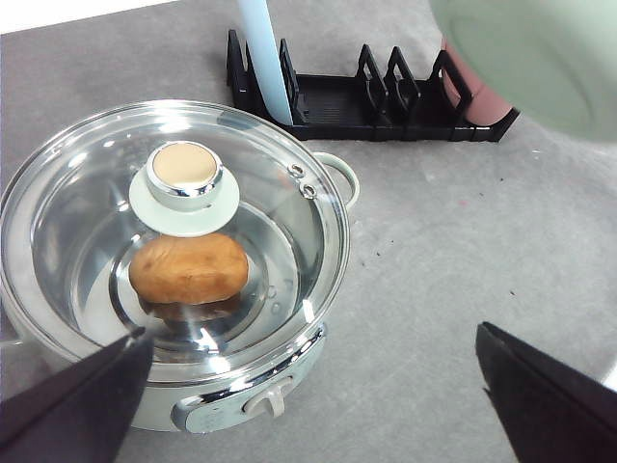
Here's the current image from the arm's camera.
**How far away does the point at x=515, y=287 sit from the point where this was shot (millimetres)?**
529

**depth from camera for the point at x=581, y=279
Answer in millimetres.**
561

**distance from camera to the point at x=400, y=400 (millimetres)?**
422

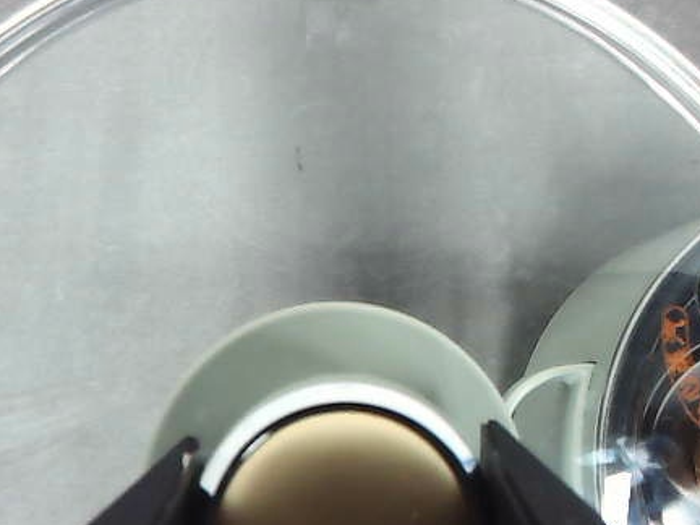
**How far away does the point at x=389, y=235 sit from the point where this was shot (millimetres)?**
429

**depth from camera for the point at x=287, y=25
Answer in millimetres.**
457

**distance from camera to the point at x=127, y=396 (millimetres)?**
406

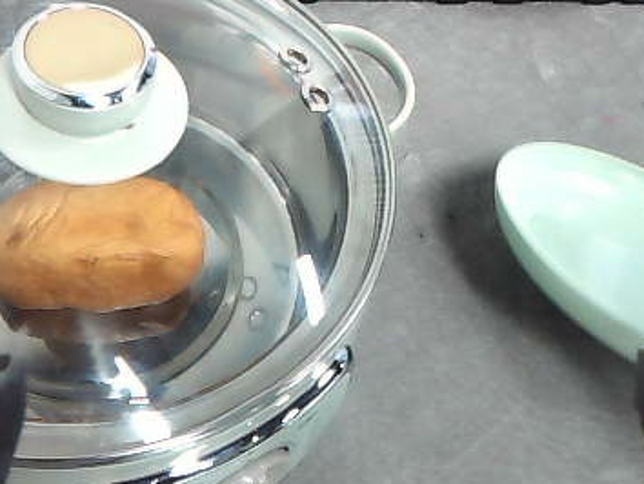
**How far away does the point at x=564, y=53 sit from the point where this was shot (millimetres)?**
609

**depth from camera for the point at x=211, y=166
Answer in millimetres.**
447

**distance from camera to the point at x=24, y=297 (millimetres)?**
360

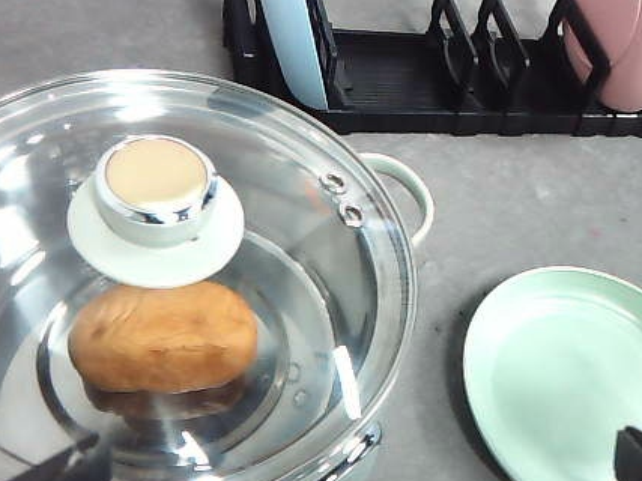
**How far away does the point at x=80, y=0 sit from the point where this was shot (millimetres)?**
639

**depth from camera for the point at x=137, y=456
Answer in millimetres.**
376

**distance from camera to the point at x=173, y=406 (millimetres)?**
390

